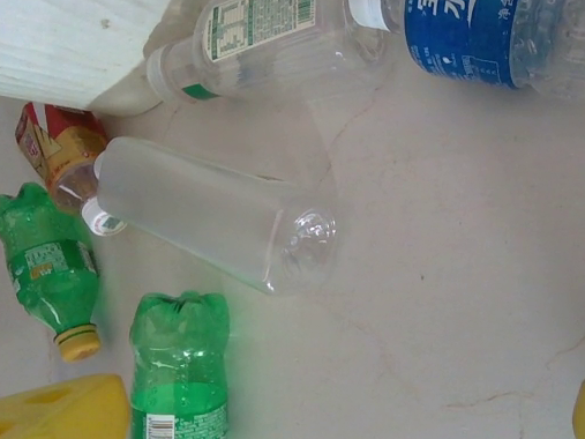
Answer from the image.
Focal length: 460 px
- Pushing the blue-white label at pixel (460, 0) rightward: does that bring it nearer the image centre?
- no
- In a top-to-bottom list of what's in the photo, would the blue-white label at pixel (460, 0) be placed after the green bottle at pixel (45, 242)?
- no
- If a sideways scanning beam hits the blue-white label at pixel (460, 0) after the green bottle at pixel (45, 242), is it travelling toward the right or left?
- right
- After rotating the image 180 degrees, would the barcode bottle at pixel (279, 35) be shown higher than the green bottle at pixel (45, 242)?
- no
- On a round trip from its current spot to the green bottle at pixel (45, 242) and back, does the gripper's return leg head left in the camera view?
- no
